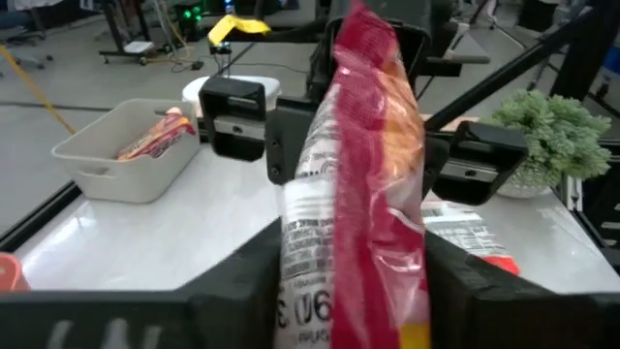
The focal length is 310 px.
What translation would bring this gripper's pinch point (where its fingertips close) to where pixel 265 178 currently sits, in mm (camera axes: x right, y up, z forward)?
(-84, 17, 387)

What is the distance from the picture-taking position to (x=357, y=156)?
7.5cm

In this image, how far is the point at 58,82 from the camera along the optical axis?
3125 mm

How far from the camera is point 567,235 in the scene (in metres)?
0.390

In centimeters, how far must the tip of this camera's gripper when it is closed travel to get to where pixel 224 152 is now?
12.4

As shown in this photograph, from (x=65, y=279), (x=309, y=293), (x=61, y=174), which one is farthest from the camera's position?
(x=61, y=174)

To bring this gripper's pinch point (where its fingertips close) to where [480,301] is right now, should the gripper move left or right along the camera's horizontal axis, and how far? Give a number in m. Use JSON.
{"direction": "right", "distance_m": 0.020}

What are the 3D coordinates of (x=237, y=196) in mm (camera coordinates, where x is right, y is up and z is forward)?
(-111, -28, 465)

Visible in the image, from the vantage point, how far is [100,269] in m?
0.364

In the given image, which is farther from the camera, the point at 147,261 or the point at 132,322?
the point at 147,261

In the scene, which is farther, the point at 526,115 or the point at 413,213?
the point at 526,115

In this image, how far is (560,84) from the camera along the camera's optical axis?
433 mm

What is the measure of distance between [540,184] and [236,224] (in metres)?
0.397

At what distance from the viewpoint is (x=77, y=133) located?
1.505ft

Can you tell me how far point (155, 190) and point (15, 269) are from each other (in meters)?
0.196

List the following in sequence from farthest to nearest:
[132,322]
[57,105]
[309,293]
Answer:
1. [57,105]
2. [309,293]
3. [132,322]

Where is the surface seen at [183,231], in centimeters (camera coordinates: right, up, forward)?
(-16.9, -7.1, 41.1)

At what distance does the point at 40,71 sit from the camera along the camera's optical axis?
3.425 meters

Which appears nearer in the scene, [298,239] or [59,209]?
[298,239]

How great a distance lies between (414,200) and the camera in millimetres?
75

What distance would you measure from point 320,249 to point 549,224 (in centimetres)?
45.7

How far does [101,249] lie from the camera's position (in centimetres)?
38.8

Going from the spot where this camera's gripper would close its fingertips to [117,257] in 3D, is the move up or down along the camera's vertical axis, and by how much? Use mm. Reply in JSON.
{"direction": "down", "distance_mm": 78}

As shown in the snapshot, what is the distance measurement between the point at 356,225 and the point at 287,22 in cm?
86.4

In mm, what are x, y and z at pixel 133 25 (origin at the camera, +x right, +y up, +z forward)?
(-2233, 1889, 3868)

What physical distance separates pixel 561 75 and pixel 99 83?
370.0 cm
